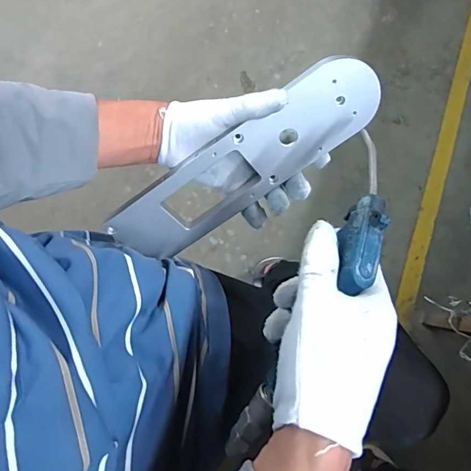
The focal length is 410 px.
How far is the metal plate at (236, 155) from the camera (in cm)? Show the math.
Endpoints: (139, 253), (378, 77)
Actual size ≈ 29.7 cm
Size in pixels = √((378 − 139)² + (253 − 77)²) = 297 px
Depth = focal length × actual size / size in pixels = 410 × 29.7 / 297 = 41.0 cm
